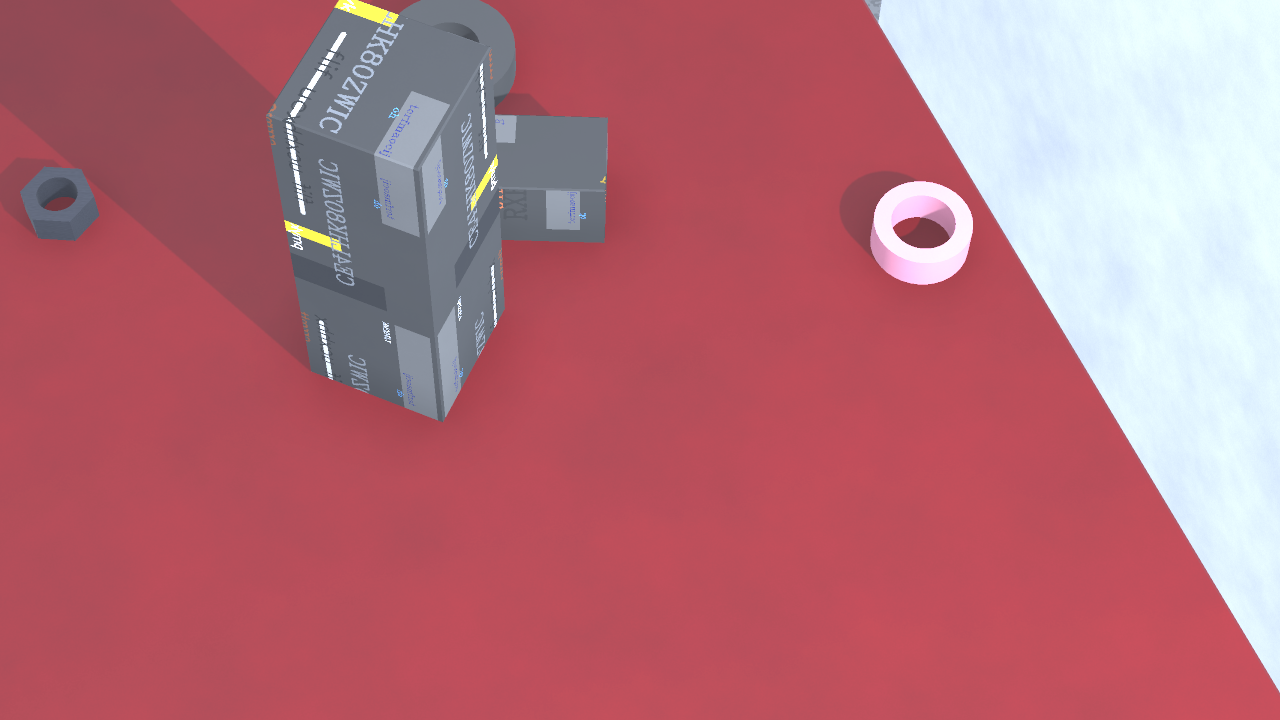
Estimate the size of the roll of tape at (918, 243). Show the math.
Real span ~ 5.3 cm
Opposite edges: (911, 282), (931, 183)
Apparent span = sqrt((931 - 911)**2 + (282 - 183)**2) = 101 px
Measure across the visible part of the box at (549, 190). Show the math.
Real span ~ 6.2 cm
Opposite edges: (548, 240), (552, 116)
Apparent span = sqrt((552 - 548)**2 + (240 - 116)**2) = 124 px
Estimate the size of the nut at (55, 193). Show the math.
Real span ~ 4.1 cm
Opposite edges: (43, 167), (76, 239)
Apparent span = sqrt((76 - 43)**2 + (239 - 167)**2) = 79 px
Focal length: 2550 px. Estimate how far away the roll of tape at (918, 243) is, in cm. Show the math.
Distance from the camera = focal length * real span / apparent span = 2550 * 5.3 / 101 = 133.8 cm
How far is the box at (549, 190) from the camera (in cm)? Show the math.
Distance from the camera = focal length * real span / apparent span = 2550 * 6.2 / 124 = 127.5 cm
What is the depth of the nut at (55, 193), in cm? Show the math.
Distance from the camera = focal length * real span / apparent span = 2550 * 4.1 / 79 = 132.3 cm
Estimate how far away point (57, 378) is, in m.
1.228
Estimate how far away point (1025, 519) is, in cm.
119.7
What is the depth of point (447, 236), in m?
1.115
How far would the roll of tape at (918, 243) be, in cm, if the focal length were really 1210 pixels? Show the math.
Distance from the camera = focal length * real span / apparent span = 1210 * 5.3 / 101 = 63.5 cm
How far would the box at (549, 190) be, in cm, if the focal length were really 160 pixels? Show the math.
Distance from the camera = focal length * real span / apparent span = 160 * 6.2 / 124 = 8.0 cm
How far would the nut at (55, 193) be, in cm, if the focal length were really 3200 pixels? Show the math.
Distance from the camera = focal length * real span / apparent span = 3200 * 4.1 / 79 = 166.1 cm
